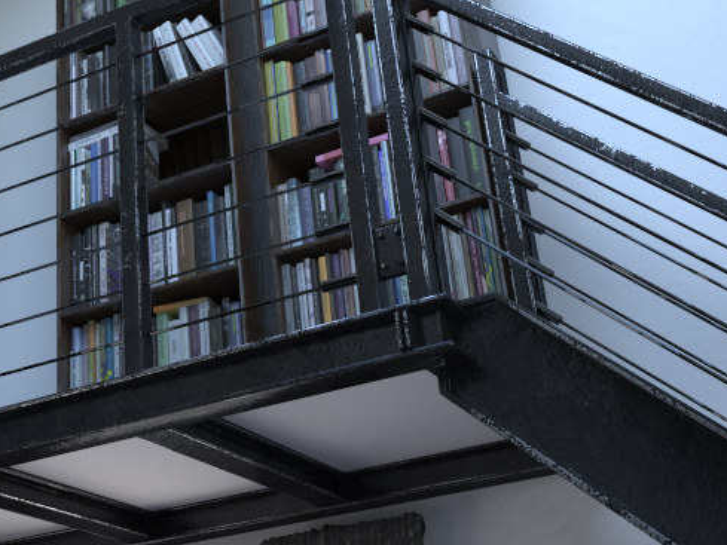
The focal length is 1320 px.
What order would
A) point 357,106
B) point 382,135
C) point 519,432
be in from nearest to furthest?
point 519,432 → point 357,106 → point 382,135

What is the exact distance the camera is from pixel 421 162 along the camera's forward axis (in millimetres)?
2377

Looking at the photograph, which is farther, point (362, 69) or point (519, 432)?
point (362, 69)

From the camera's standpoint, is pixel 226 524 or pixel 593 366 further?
pixel 226 524

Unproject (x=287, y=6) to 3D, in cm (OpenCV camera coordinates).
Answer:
(-20, -69, 340)

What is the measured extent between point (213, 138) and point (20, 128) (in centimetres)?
76

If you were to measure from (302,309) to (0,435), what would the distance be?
838 millimetres

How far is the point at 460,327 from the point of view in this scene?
226cm

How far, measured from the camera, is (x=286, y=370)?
2.29 meters

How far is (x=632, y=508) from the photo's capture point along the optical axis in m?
2.05

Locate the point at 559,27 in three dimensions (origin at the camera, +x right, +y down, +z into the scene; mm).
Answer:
(492, -619, 3353)

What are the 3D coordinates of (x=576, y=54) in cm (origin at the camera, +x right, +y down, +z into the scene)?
(37, -38, 232)

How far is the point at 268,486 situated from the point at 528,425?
0.92 m

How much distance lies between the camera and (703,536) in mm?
1996

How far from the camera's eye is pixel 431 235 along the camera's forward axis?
2322 mm

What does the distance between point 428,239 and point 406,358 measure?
223 mm

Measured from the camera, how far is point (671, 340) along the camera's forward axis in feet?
9.80

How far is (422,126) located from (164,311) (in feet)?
3.70

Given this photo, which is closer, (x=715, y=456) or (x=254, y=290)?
(x=715, y=456)

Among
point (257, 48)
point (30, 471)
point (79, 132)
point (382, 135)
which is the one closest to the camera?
point (30, 471)

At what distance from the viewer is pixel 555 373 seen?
7.11 feet

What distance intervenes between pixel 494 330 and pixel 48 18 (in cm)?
248

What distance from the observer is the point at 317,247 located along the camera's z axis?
313cm
